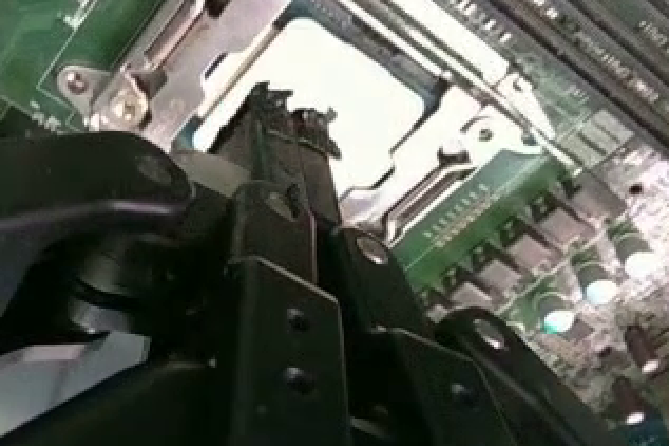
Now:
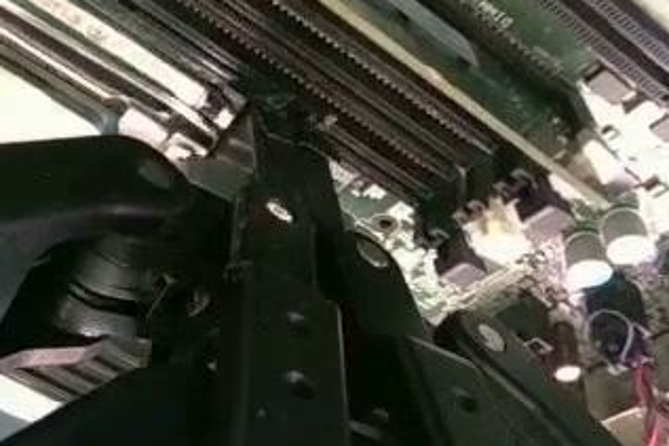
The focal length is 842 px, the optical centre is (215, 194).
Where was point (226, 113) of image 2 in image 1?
[522, 89]
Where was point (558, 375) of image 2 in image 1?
out of view
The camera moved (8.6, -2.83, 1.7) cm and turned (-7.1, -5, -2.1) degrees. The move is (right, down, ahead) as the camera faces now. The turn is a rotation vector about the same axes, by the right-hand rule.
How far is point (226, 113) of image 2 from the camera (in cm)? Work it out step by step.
Same point in image 1: (522, 89)
Lens distortion: small
Without the rotation = (522, 89) rotated by (7.1, 5, 2.1) degrees = (623, -12)
Disparity in x = 623 - 226 = 397 px
Pixels from centre = 623 - 215 = 408 px
Depth = (focal length * move right - pixels from centre * move ahead) / disparity = (842 * 8.6 - 408 * 1.7) / 397 = (7241.2 - 693.6) / 397 = 6547.6 / 397 = 16.5 cm
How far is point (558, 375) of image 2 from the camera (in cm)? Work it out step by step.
Same point in image 1: out of view, so can't triangulate
Depth ≈ 18.1 cm
